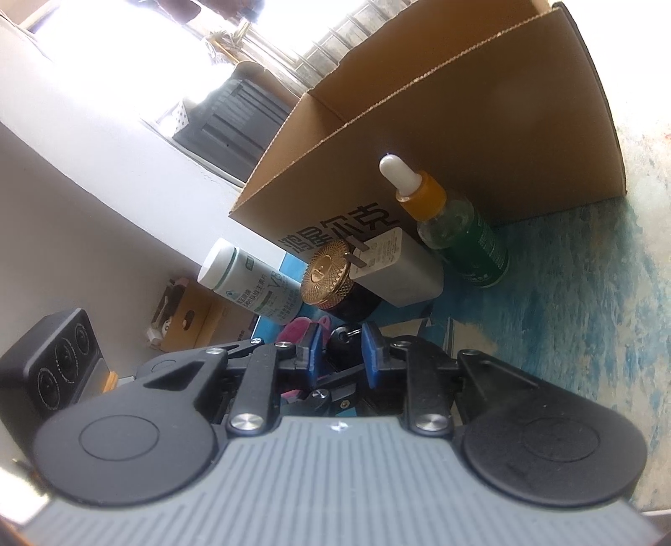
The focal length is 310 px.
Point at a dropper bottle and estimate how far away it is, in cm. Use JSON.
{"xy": [451, 226], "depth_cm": 14.5}
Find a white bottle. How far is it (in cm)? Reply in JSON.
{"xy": [229, 271], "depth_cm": 29.1}
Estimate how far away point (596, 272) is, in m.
0.12
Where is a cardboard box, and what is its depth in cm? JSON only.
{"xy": [485, 93], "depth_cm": 10.9}
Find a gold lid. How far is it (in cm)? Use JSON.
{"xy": [327, 283], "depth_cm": 23.1}
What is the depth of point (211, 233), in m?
0.97
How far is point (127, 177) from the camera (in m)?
0.80
